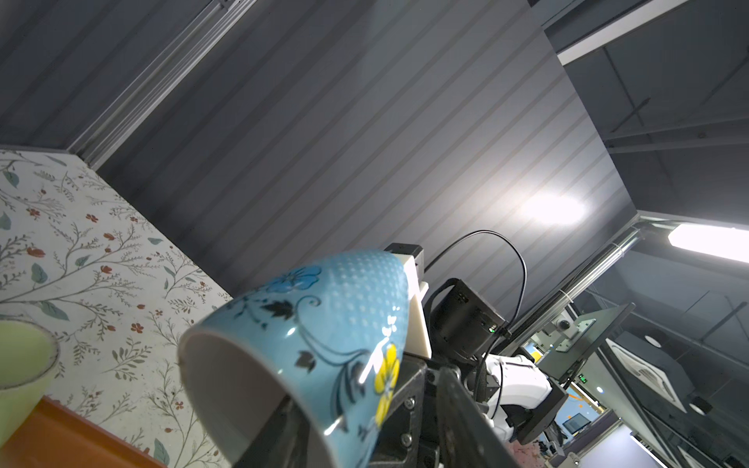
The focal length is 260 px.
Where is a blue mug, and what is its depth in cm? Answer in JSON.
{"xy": [308, 340], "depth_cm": 8.3}
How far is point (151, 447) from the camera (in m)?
0.31
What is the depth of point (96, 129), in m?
0.53
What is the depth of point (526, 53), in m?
0.61
